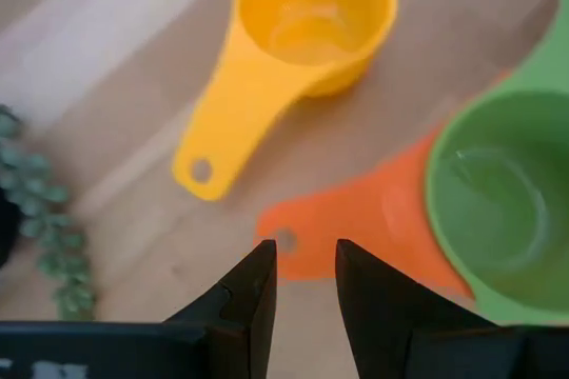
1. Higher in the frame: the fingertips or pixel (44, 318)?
the fingertips
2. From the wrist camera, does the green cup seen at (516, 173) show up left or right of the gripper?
right
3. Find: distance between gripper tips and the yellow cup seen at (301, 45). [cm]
12.6 centimetres
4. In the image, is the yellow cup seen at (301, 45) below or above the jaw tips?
above
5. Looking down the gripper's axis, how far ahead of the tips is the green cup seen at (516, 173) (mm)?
46 millimetres
